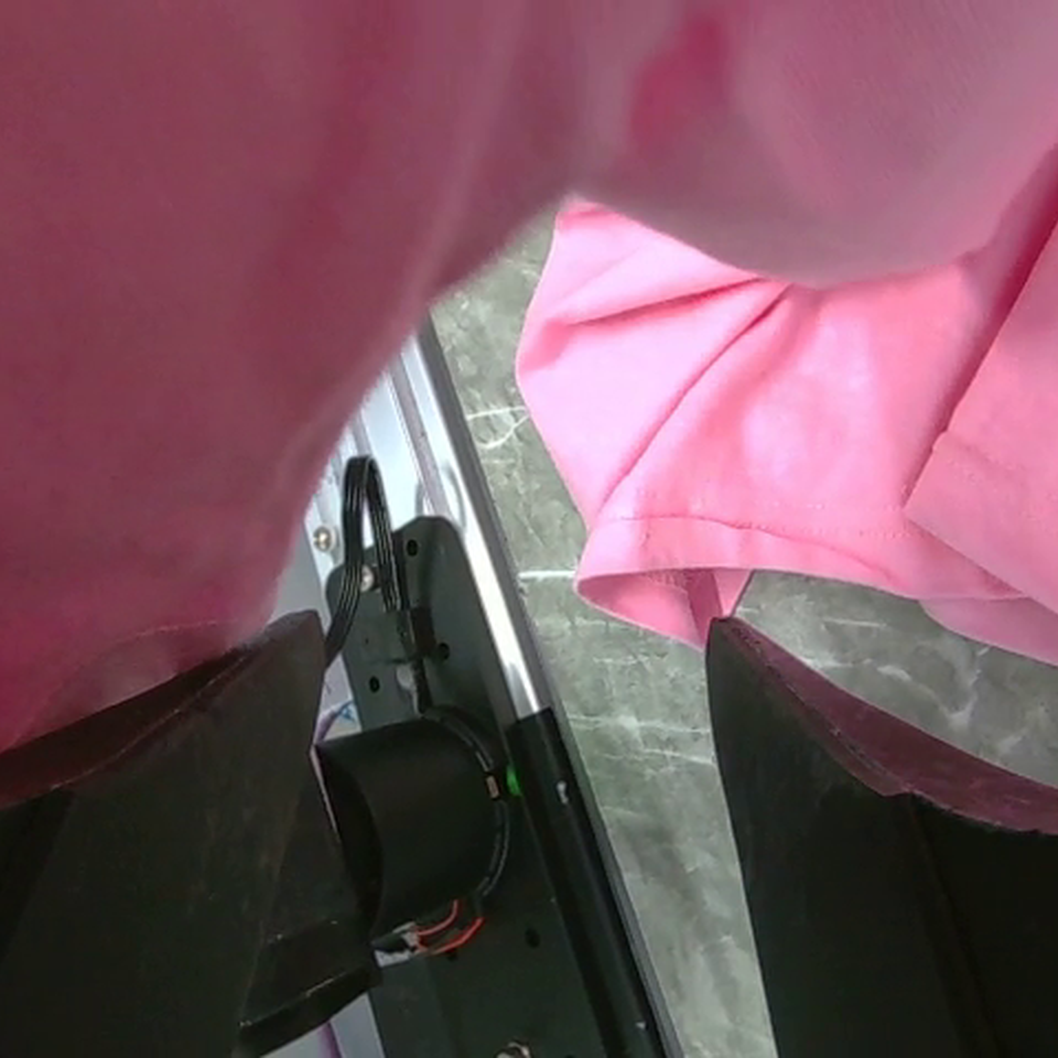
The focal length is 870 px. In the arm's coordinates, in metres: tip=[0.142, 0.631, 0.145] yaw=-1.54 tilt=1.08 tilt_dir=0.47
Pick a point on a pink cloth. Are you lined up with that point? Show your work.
Pink cloth: pixel (981, 435)
Where the gripper would land if it went straight down: (791, 606)
Offset right in the picture ≈ 0.054 m
Offset up in the picture ≈ 0.040 m
Picture right, in the arm's axes = (cos(yaw), sin(yaw)) = (cos(-1.54), sin(-1.54)) = (0.031, -1.000)
Picture up, in the arm's axes = (-sin(yaw), cos(yaw)) = (1.000, 0.031)
Move = offset right × picture right + offset up × picture up = 0.054 × (0.031, -1.000) + 0.040 × (1.000, 0.031) = (0.042, -0.053) m
Goal = tip + move = (0.142, 0.631) + (0.042, -0.053) = (0.184, 0.578) m
Length of the move = √(0.042² + (-0.053)²) = 0.068 m
Lined up (within 0.02 m)? 0.068 ≥ 0.02, so no
